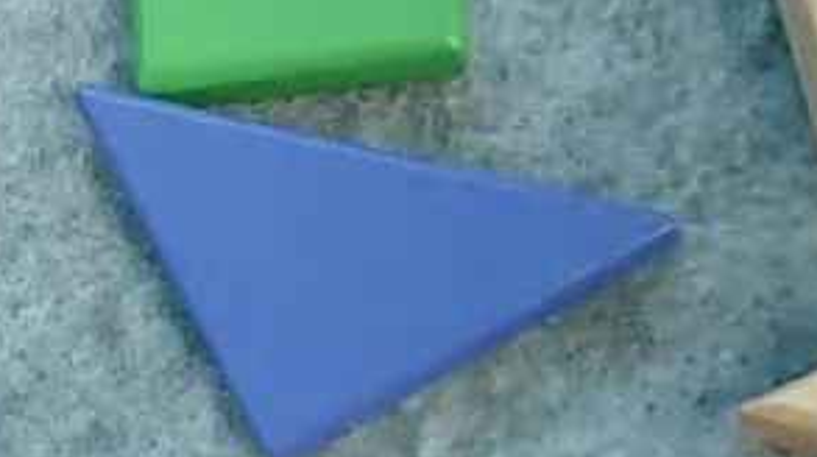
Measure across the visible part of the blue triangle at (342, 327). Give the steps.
Real size ≈ 3.1 cm
Opposite edges: (316, 449), (381, 152)
Apparent size = sqrt((381 - 316)^2 + (449 - 152)^2) = 304 px
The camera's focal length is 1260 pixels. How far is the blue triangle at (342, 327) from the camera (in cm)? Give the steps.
Depth = focal length * real size / apparent size = 1260 * 3.1 / 304 = 12.8 cm
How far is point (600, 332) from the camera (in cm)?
13.0
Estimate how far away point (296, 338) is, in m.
0.127
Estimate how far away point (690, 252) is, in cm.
12.9
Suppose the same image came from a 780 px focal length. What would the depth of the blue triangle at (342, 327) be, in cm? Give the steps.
Depth = focal length * real size / apparent size = 780 * 3.1 / 304 = 8.0 cm
